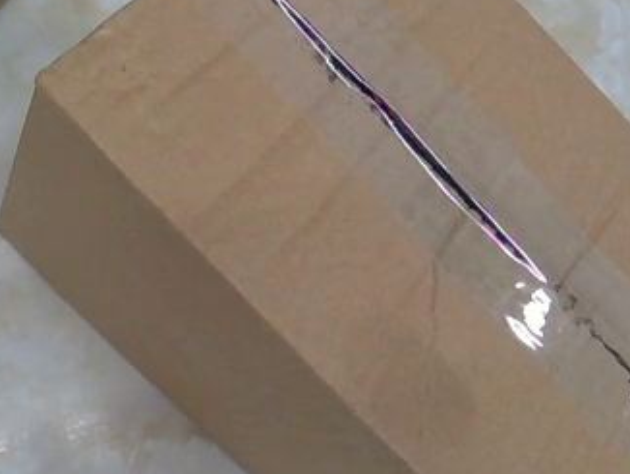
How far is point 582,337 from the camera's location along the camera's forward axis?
0.739ft

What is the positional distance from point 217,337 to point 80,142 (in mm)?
72

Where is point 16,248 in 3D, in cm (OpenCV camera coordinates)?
(-12.6, 0.5, 31.3)

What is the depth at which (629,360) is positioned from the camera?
231mm

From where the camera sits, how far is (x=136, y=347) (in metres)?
0.296

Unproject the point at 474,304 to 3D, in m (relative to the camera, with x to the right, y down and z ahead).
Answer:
(0.043, 0.018, 0.211)

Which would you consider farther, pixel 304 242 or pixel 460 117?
pixel 460 117

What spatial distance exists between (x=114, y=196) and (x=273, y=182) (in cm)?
4.0

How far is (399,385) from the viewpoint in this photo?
0.643ft

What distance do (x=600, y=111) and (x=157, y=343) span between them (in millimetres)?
168

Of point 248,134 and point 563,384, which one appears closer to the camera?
point 248,134

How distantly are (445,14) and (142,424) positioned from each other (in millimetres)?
208

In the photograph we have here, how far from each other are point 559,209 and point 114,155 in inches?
5.23

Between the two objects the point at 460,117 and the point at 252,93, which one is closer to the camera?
the point at 252,93

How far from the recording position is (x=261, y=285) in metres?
0.185

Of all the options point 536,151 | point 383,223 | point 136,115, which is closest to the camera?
point 136,115

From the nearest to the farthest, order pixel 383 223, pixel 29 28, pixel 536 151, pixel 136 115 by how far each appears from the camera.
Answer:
pixel 136 115
pixel 383 223
pixel 536 151
pixel 29 28

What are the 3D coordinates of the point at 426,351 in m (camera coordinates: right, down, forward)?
(0.028, 0.029, 0.201)

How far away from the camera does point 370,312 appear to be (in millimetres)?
197

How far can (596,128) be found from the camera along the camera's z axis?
0.247 meters

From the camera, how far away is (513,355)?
0.213 m

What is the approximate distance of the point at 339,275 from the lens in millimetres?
195

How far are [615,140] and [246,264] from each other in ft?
0.446
